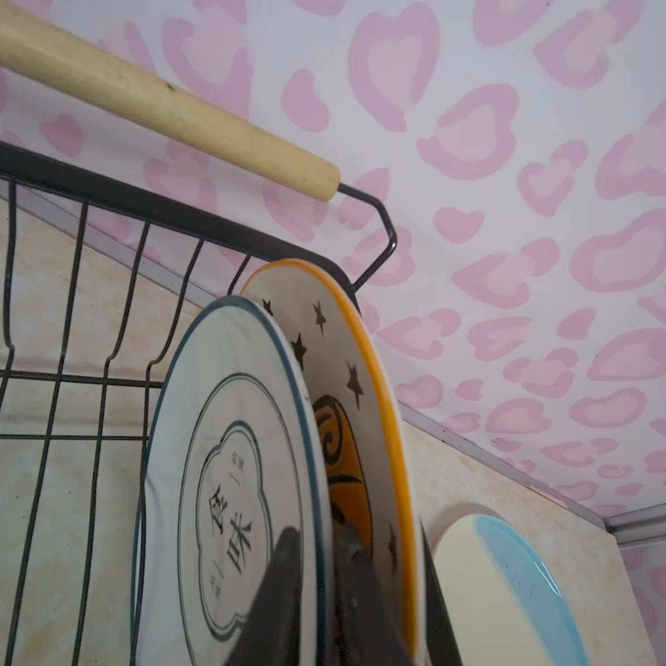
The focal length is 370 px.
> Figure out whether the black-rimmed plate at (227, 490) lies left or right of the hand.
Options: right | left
left
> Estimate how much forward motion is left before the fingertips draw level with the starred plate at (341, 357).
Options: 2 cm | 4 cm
4 cm
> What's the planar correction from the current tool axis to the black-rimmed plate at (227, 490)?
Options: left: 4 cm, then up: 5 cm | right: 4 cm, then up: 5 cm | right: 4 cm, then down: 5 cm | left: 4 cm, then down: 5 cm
left: 4 cm, then down: 5 cm
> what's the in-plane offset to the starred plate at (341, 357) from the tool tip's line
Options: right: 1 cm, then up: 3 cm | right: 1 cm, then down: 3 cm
right: 1 cm, then up: 3 cm
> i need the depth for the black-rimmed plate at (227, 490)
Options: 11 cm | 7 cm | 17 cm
17 cm
